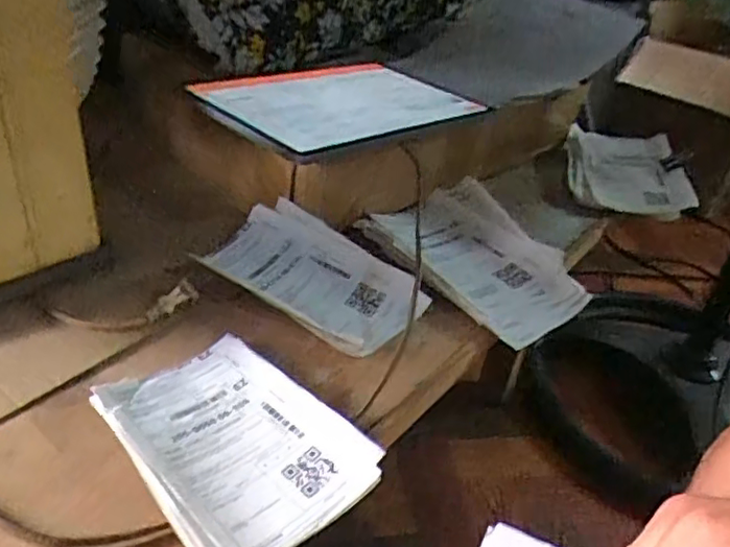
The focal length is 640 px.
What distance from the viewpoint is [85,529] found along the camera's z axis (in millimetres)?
327

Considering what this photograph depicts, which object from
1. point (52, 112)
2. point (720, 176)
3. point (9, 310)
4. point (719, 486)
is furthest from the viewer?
point (720, 176)

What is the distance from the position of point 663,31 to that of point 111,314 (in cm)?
161.2

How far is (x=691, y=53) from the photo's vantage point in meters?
1.754

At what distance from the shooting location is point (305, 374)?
43.7 centimetres

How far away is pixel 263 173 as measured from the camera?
0.546 metres

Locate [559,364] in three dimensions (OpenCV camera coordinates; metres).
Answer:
(0.291, 0.137, 0.972)

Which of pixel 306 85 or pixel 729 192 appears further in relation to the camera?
pixel 729 192

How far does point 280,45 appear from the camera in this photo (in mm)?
638

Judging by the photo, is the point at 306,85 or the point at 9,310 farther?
the point at 306,85

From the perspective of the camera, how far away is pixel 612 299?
116.1cm

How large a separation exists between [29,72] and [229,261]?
0.199m

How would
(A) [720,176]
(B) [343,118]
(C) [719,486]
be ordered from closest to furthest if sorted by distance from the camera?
(C) [719,486] → (B) [343,118] → (A) [720,176]

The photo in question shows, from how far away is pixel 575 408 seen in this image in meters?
0.965

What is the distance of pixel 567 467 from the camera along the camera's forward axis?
2.877ft

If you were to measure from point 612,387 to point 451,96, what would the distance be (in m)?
0.584

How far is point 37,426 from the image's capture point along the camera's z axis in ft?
1.225

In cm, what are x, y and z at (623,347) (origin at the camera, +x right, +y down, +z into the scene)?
(40.6, 11.6, 101.8)

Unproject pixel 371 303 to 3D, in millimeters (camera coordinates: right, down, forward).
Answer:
(5, 23, 496)

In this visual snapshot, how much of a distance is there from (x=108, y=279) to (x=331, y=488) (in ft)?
0.802

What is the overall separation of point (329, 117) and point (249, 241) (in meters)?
0.120

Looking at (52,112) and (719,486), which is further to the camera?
(52,112)

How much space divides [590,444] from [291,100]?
0.672m
